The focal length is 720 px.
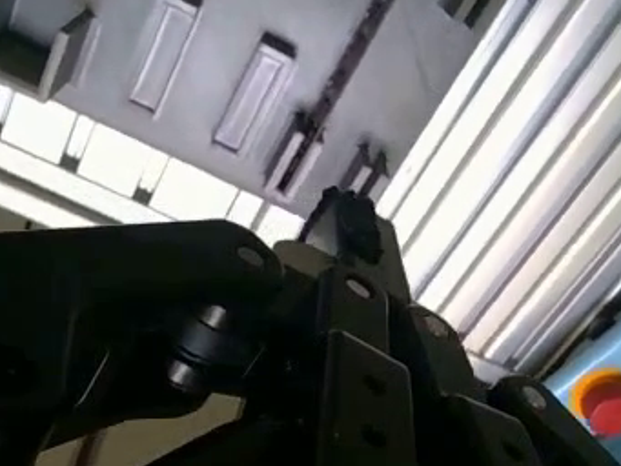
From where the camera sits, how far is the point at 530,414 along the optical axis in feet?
0.350

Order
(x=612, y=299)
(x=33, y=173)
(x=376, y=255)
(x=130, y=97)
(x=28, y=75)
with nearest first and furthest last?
(x=376, y=255)
(x=28, y=75)
(x=130, y=97)
(x=33, y=173)
(x=612, y=299)

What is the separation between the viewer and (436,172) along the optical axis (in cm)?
37.3

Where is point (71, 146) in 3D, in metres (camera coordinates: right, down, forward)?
(-0.120, -0.043, 0.367)

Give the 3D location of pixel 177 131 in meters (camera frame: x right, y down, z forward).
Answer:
(-0.064, -0.048, 0.352)

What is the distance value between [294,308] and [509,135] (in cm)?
27.9

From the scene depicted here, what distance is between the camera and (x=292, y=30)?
1.086ft

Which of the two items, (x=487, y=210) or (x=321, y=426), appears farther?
(x=487, y=210)

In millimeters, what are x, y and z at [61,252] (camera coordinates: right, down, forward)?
(-32, 3, 92)

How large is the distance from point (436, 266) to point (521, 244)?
0.048m

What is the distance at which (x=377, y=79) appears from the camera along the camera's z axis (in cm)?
34.2

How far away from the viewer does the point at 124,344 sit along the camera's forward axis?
0.098 m

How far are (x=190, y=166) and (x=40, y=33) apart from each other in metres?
0.091

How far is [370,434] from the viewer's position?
83mm

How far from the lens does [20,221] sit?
390 mm

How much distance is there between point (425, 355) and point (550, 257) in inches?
12.11

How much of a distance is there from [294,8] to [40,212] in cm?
17.0

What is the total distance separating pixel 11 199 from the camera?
1.238 ft

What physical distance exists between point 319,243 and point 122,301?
0.204 feet

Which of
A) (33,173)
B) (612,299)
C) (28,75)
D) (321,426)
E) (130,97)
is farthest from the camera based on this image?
(612,299)

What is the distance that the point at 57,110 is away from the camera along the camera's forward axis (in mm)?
355

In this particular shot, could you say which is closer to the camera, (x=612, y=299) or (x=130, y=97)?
(x=130, y=97)

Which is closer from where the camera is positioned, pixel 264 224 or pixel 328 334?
pixel 328 334
